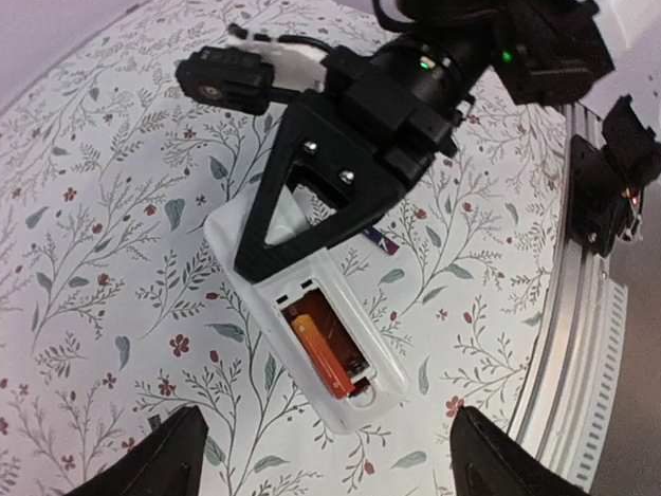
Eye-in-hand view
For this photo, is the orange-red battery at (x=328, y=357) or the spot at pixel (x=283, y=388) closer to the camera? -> orange-red battery at (x=328, y=357)
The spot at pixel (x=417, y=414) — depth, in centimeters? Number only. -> 26
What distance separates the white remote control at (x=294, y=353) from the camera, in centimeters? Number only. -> 16
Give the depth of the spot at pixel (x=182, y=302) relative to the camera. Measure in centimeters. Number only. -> 28
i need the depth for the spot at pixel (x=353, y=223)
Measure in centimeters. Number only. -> 16
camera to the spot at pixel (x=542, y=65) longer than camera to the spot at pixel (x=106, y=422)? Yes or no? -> no
